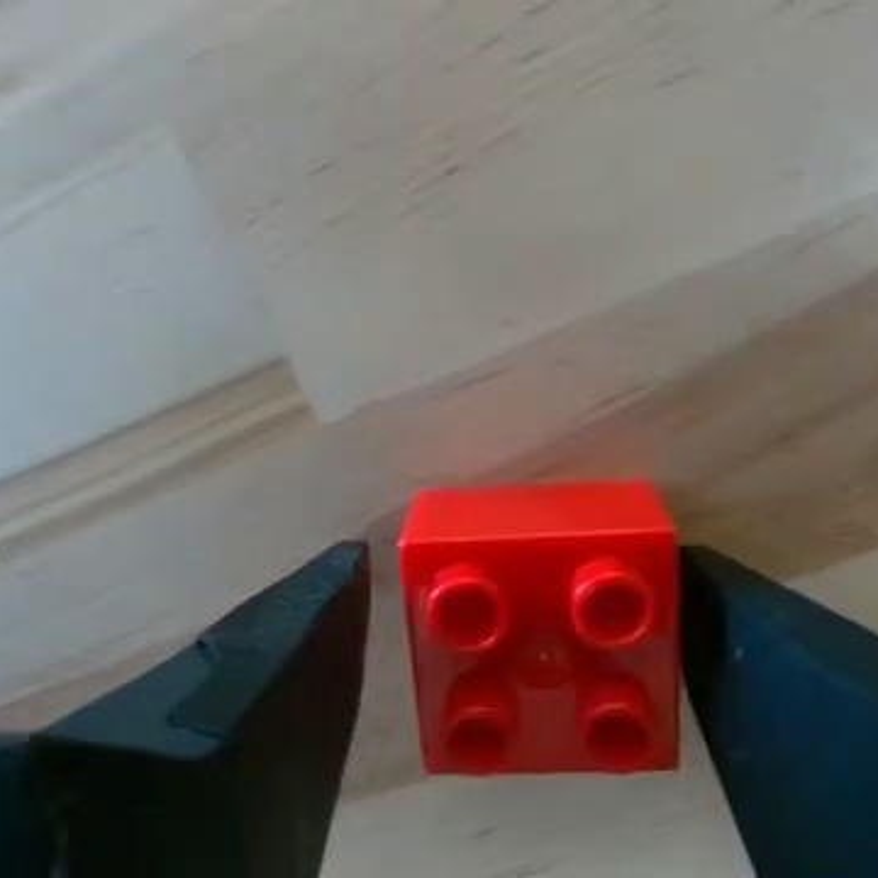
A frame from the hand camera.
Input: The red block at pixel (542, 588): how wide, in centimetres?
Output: Somewhere near 3.0 centimetres.
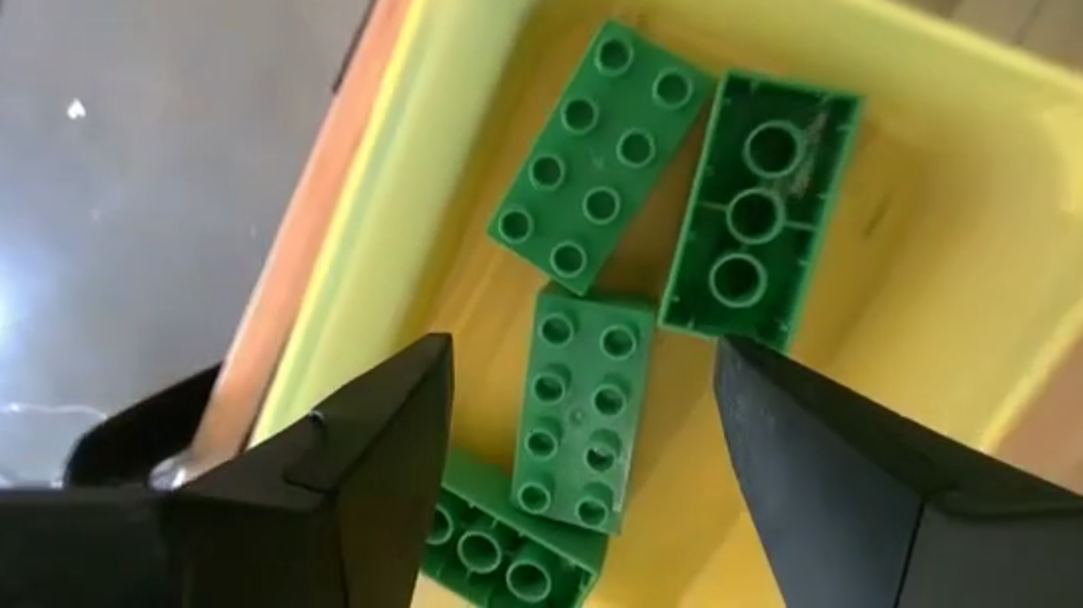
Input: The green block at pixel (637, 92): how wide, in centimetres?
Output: Somewhere near 3.1 centimetres.
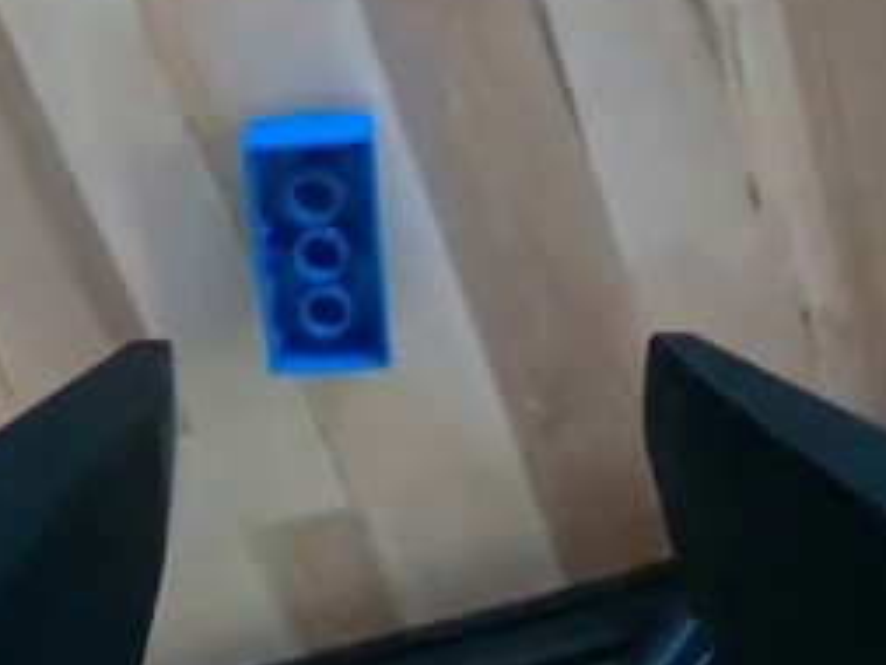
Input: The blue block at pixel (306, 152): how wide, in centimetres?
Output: Somewhere near 3.2 centimetres.
